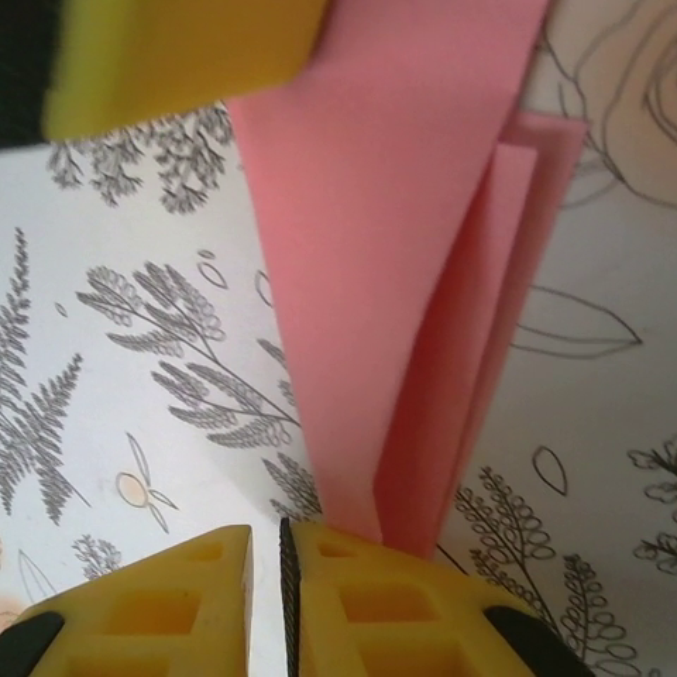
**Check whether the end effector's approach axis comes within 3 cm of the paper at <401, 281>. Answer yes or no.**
No

